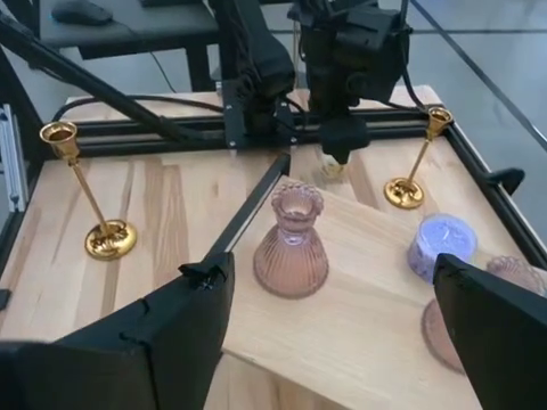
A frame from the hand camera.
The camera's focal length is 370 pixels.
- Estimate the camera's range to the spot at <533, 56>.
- approx. 2.779m
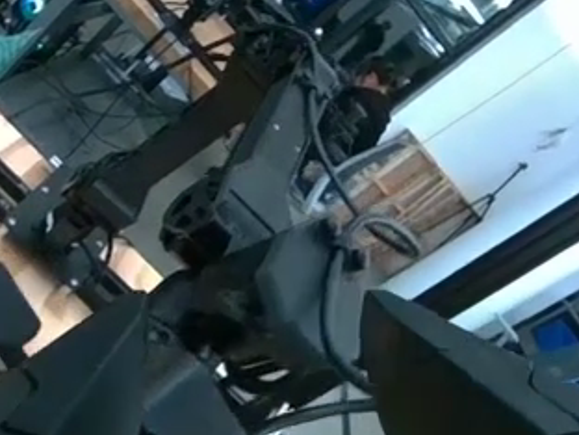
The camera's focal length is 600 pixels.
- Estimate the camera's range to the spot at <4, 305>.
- approx. 0.247m
